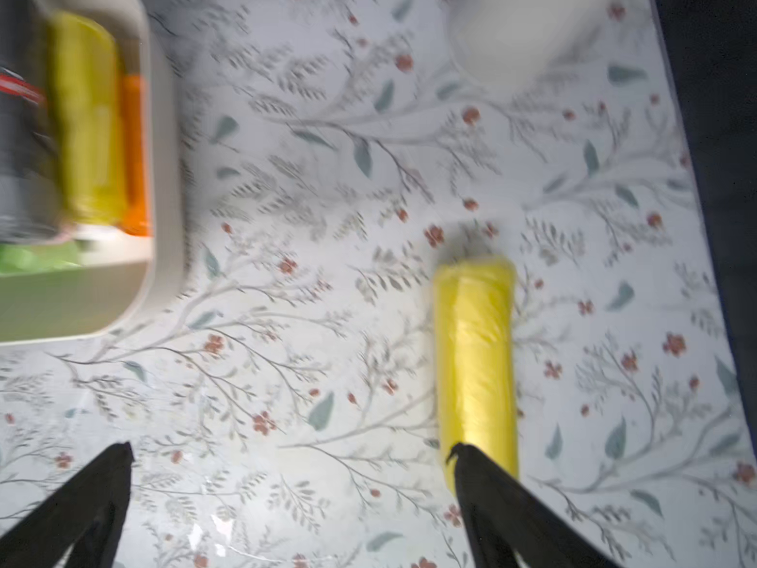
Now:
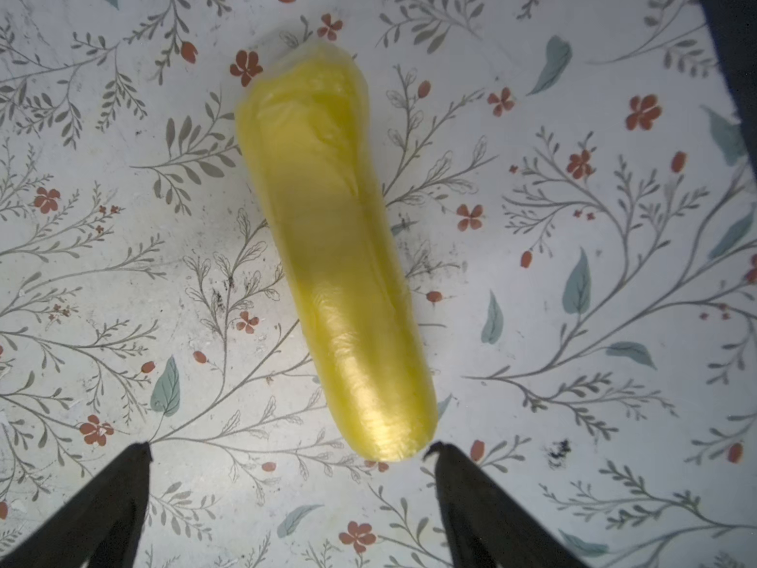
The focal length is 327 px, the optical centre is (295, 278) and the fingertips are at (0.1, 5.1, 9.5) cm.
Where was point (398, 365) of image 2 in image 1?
[504, 451]
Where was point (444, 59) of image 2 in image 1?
[555, 272]
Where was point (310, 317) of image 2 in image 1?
[454, 400]
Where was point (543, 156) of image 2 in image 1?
[606, 349]
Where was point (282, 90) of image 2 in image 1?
[478, 273]
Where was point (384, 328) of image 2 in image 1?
[502, 423]
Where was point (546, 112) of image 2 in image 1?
[613, 323]
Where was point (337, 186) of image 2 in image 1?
[494, 333]
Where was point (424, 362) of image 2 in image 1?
[517, 456]
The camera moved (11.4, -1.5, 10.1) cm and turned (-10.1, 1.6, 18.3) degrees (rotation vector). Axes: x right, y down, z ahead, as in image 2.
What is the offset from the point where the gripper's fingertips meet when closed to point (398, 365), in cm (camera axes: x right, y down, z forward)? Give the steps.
Same point in image 1: (504, 451)
Lens distortion: small
With the camera's turn undone = (504, 451) rotated by (10.1, -1.6, -18.3) degrees = (512, 316)
Disparity in x = 512 - 398 = 114 px
Pixels from centre = 512 - 295 = 217 px
Depth = (focal length × move right - pixels from centre × move ahead) / disparity = (327 × 11.4 - 217 × 10.1) / 114 = (3727.8 - 2191.7) / 114 = 1536.1 / 114 = 13.5 cm
Right of the camera ≈ 4.3 cm
Down from the camera ≈ 3.4 cm
Offset = (right, down, depth) - fingertips = (4.3, 3.4, 13.5) - (0.1, 5.1, 9.5) = (4.2, -1.7, 4.0) cm
If I closed now, would that point be between the fingertips? no
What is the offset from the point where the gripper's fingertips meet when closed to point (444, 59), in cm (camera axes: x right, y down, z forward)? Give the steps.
Same point in image 1: (555, 272)
Lens distortion: small
With the camera's turn undone = (555, 272) rotated by (10.1, -1.6, -18.3) degrees = (526, 133)
Disparity in x = 526 - 444 = 82 px
Pixels from centre = 526 - 295 = 231 px
Depth = (focal length × move right - pixels from centre × move ahead) / disparity = (327 × 11.4 - 231 × 10.1) / 82 = (3727.8 - 2333.1) / 82 = 1394.7 / 82 = 17.0 cm
Right of the camera ≈ 7.8 cm
Down from the camera ≈ -10.6 cm
Offset = (right, down, depth) - fingertips = (7.8, -10.6, 17.0) - (0.1, 5.1, 9.5) = (7.7, -15.7, 7.5) cm
If I closed now, would that point be between the fingertips? no
